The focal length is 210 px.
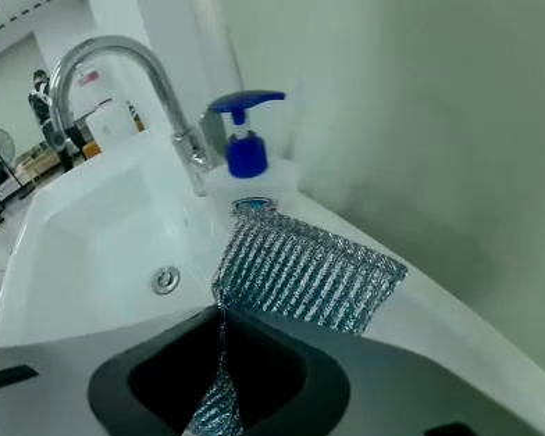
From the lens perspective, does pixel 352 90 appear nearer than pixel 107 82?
Yes

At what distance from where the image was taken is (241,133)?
0.439 ft

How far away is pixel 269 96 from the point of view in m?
0.117

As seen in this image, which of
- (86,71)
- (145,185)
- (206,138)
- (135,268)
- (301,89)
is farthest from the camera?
(86,71)

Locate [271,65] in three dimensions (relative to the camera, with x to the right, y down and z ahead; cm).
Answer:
(0.9, -26.6, 32.2)

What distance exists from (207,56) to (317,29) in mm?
304

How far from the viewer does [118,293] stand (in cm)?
35.8

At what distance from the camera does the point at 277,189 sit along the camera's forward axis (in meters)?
0.152

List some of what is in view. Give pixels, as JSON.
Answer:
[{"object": "scrubber", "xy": [309, 265]}]

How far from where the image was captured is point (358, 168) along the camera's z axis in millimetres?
312

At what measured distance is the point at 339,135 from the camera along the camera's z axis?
30.5 cm

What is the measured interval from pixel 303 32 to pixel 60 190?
28.03 inches

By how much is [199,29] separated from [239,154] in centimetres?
46.1

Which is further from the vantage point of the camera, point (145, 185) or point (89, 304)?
point (145, 185)

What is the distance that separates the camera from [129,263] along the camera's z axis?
405 millimetres

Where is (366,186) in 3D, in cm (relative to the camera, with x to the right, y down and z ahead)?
(14.4, -4.6, 31.7)

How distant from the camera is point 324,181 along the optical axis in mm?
384

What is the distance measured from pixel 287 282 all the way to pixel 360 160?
25.0 centimetres
